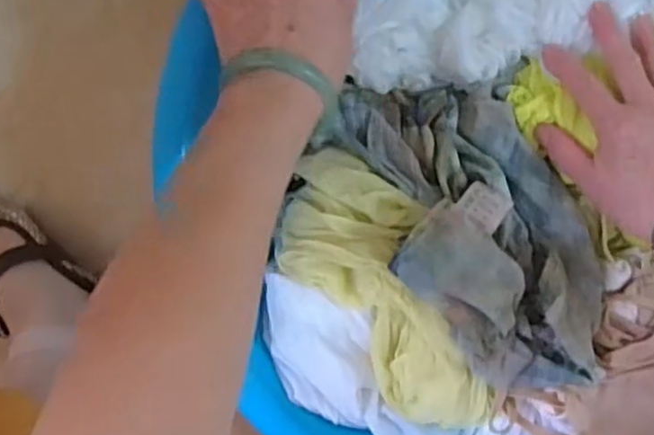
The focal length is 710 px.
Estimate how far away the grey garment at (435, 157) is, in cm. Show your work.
Endpoints: (392, 91), (577, 384)
Physical size ≈ 23.4 cm
Apparent size = √((577 - 392)² + (384 - 91)²) = 347 px
Depth = focal length · physical size / apparent size = 710 · 23.4 / 347 = 47.9 cm
